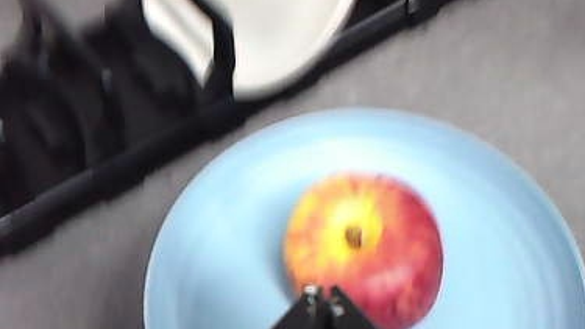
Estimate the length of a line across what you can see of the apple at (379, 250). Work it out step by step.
True size ≈ 6.6 cm
Endpoints: (293, 212), (440, 278)
Apparent size = √((440 - 293)² + (278 - 212)²) = 161 px
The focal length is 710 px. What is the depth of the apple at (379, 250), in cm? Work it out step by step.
Distance = focal length · true size / apparent size = 710 · 6.6 / 161 = 29.1 cm
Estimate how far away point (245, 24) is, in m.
0.396
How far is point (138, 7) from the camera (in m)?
0.426
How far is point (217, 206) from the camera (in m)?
0.363
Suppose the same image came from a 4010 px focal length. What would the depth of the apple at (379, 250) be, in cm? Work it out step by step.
Distance = focal length · true size / apparent size = 4010 · 6.6 / 161 = 164.4 cm
